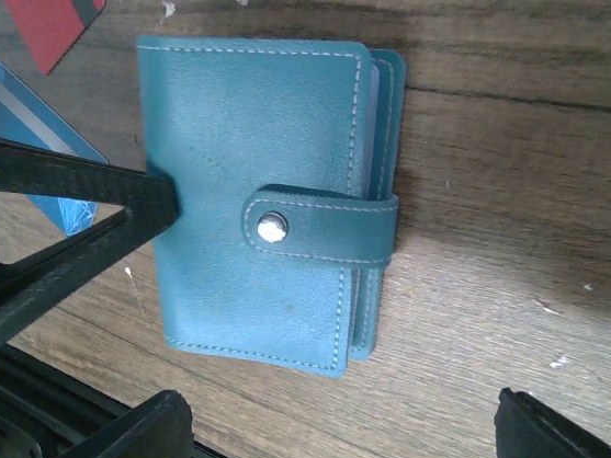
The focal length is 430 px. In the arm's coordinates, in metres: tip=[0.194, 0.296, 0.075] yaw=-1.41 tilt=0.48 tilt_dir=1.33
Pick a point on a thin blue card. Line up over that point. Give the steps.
Thin blue card: pixel (21, 117)
Spot straight below the gripper: (419, 323)
Error right in the image ≈ -0.203 m
Error up in the image ≈ 0.073 m
Image right, in the arm's axes = (cos(yaw), sin(yaw)) = (cos(-1.41), sin(-1.41)) = (0.160, -0.987)
Image up, in the arm's axes = (-sin(yaw), cos(yaw)) = (0.987, 0.160)
Move = error right × image right + error up × image up = -0.203 × (0.160, -0.987) + 0.073 × (0.987, 0.160) = (0.040, 0.212) m
Goal = tip + move = (0.194, 0.296) + (0.040, 0.212) = (0.234, 0.508) m
Distance to move = √(0.040² + 0.212²) = 0.216 m
Already lined up (within 0.02 m)? 0.216 ≥ 0.02, so no
